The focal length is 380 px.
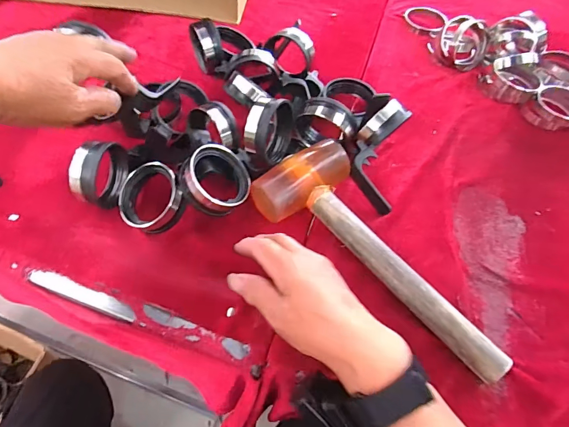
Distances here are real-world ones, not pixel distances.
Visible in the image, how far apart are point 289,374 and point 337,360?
8.5 cm

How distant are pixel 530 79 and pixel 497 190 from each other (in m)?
0.215

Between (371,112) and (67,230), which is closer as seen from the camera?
(67,230)

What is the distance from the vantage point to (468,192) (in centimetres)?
47.0

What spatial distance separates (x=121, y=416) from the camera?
94.9 cm

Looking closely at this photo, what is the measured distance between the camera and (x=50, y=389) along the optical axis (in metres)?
0.484

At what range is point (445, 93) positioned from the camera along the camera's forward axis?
577 millimetres

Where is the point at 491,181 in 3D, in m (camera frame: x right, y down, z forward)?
(0.249, -0.039, 0.486)

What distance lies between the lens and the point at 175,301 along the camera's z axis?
1.209 ft

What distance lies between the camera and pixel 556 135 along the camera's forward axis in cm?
56.4

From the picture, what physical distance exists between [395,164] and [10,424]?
1.918ft

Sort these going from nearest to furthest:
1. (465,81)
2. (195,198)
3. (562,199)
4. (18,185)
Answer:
(195,198)
(18,185)
(562,199)
(465,81)

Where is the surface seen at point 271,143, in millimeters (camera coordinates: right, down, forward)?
(-17, -84, 459)

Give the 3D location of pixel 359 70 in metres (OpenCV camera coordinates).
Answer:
(0.119, -0.230, 0.630)

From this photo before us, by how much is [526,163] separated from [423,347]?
0.305 m

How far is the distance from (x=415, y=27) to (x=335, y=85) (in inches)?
10.13

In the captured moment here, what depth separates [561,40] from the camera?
28.41 inches

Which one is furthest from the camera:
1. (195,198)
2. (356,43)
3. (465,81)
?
(356,43)

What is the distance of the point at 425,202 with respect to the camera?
1.439ft

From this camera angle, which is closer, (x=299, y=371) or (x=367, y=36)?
(x=299, y=371)

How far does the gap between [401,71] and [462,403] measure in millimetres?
463

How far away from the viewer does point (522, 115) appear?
58.8cm

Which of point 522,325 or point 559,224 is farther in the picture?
point 559,224
